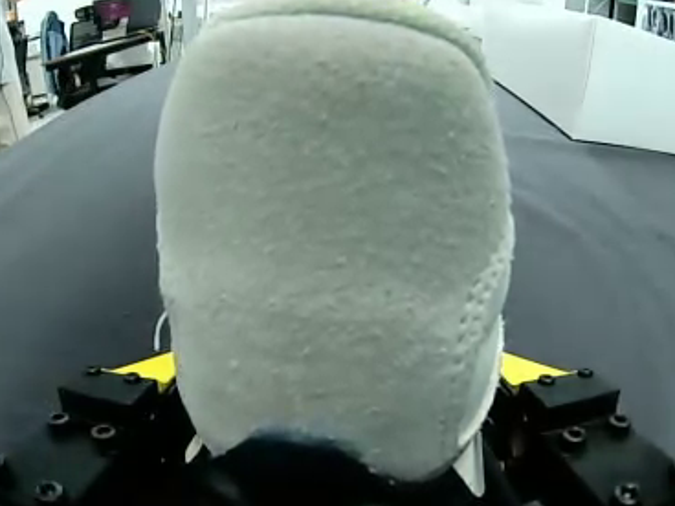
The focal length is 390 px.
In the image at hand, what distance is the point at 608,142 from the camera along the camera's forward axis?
1.137 feet

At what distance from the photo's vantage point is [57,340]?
5.45 inches

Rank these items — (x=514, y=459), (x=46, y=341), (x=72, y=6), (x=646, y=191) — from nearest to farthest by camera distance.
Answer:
(x=514, y=459), (x=46, y=341), (x=646, y=191), (x=72, y=6)

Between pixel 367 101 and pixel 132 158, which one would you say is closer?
pixel 367 101

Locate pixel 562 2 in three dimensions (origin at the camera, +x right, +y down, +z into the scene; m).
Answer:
(2.783, -2.981, 3.378)

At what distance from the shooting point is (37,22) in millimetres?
3276

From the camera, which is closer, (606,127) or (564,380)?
(564,380)

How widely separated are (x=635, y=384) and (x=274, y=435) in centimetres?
15.2

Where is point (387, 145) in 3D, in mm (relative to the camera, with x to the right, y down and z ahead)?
(7, -16, 54)

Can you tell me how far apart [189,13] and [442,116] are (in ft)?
7.17

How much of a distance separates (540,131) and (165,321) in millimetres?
399

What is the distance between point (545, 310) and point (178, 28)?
7.305ft

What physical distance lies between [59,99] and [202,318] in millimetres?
3288

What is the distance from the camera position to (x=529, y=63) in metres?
0.43

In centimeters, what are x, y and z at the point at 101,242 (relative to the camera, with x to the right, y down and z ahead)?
(-13.9, -0.3, 19.7)

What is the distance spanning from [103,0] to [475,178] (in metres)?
5.42

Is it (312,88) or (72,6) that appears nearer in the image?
(312,88)

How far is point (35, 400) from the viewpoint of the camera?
112 millimetres

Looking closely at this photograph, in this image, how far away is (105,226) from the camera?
0.693ft

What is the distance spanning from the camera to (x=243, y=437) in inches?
2.56

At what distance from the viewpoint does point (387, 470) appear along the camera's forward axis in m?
0.07

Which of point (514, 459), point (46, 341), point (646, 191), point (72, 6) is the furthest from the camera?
point (72, 6)

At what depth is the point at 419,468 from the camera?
67 millimetres
